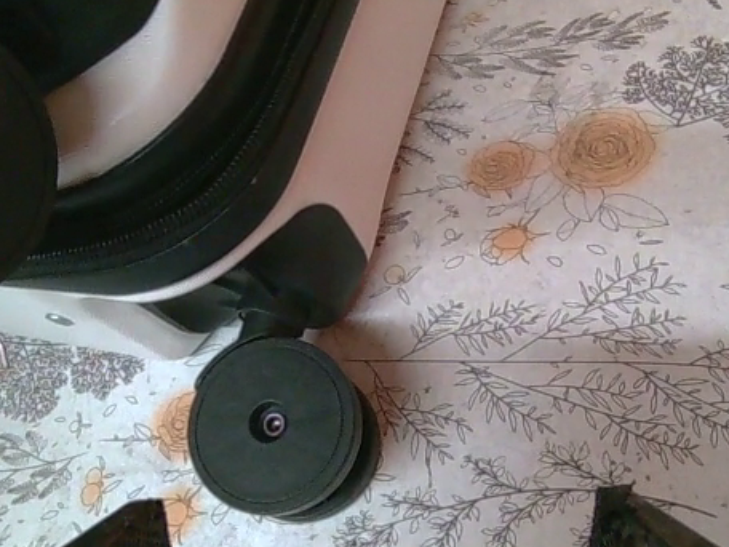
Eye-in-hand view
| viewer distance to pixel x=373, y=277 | 26 centimeters. |
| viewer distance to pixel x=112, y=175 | 16 centimeters. |
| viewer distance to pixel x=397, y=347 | 24 centimeters. |
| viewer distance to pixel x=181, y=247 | 17 centimeters. |
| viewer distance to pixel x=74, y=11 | 14 centimeters. |
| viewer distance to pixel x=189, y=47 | 16 centimeters. |
